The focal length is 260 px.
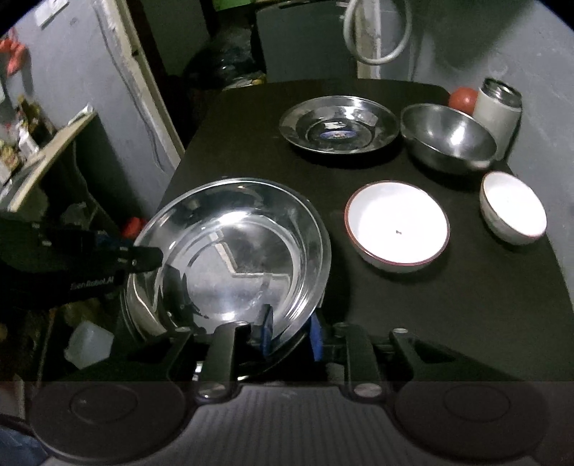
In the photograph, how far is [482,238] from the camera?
22.5cm

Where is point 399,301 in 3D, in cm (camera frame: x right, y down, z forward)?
(8.9, 4.6, 20.5)

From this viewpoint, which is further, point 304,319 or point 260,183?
point 260,183

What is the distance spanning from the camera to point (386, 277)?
21.9cm

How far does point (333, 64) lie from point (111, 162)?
103.1 centimetres

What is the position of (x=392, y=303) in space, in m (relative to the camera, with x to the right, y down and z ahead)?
(0.082, 0.047, 0.205)

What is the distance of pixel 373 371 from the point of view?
2.44 inches

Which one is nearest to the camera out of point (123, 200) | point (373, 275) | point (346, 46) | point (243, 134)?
point (373, 275)

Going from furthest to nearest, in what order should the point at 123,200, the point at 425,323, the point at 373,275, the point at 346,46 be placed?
the point at 123,200
the point at 346,46
the point at 373,275
the point at 425,323

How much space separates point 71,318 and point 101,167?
661 mm

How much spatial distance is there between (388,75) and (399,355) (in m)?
0.83

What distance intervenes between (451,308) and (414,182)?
15.2 centimetres

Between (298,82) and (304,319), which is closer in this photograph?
(304,319)

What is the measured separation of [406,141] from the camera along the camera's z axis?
0.27m

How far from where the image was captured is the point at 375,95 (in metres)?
0.41

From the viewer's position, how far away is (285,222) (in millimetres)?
207

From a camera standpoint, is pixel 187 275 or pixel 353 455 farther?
pixel 187 275

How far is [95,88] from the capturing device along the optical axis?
0.61 m

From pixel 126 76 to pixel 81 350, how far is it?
0.97 metres

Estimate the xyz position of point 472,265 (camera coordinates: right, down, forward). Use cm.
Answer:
(17.1, 1.8, 21.1)

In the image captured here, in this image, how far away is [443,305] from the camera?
0.642 ft

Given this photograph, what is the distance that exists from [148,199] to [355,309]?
3.872ft

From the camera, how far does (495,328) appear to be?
174mm
